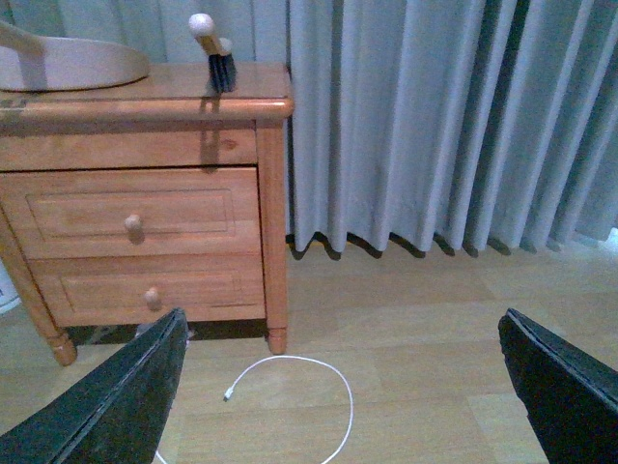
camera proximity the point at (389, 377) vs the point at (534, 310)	The point at (389, 377)
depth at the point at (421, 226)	97.6 cm
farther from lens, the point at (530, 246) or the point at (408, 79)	The point at (530, 246)
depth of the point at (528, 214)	99.8 cm
